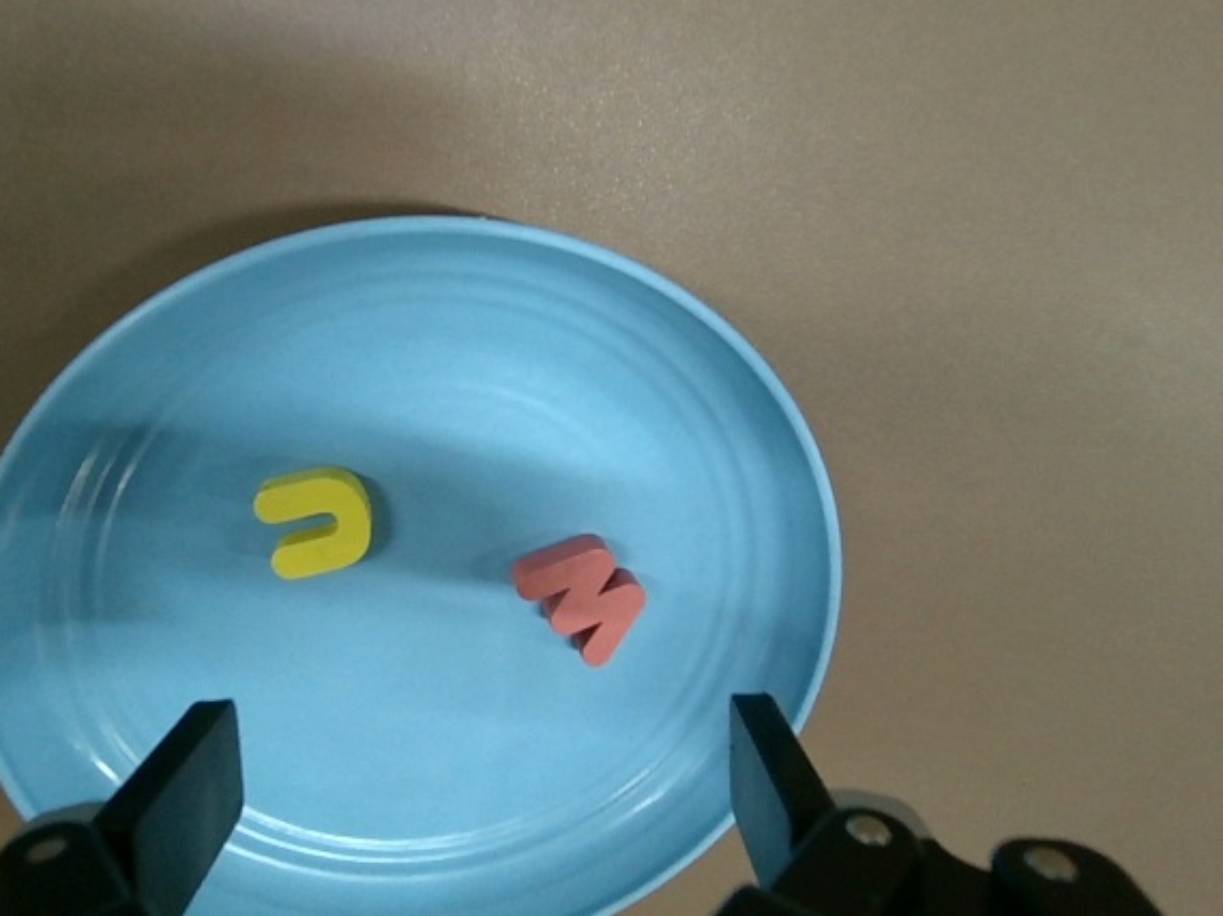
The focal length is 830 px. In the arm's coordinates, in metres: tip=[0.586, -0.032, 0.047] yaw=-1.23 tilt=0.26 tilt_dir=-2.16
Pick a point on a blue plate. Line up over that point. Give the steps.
Blue plate: pixel (524, 391)
Going straight down, the gripper lands at: (465, 585)
Gap right in the image ≈ 0.015 m
Gap up in the image ≈ 0.050 m
Image right, in the arm's axes = (cos(yaw), sin(yaw)) = (cos(-1.23), sin(-1.23)) = (0.334, -0.942)
Image up, in the arm's axes = (-sin(yaw), cos(yaw)) = (0.942, 0.334)
Move = gap right · image right + gap up · image up = 0.015 · (0.334, -0.942) + 0.050 · (0.942, 0.334) = (0.052, 0.003) m
New position = tip + move = (0.586, -0.032) + (0.052, 0.003) = (0.638, -0.029) m
Length of the move = √(0.052² + 0.003²) = 0.052 m
Lined up before moving (within 0.02 m)? 0.052 ≥ 0.02, so no
